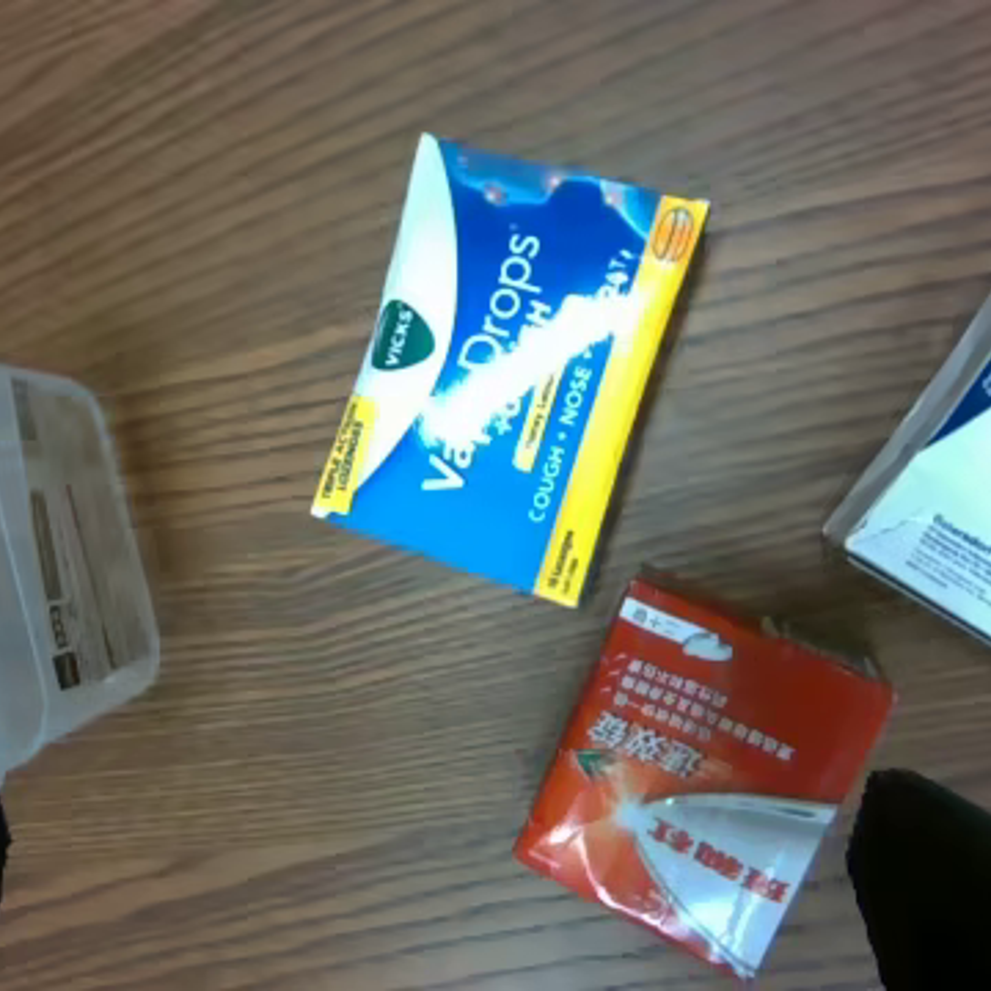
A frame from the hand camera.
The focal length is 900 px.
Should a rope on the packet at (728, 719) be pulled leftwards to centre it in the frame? yes
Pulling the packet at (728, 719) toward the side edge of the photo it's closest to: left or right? right
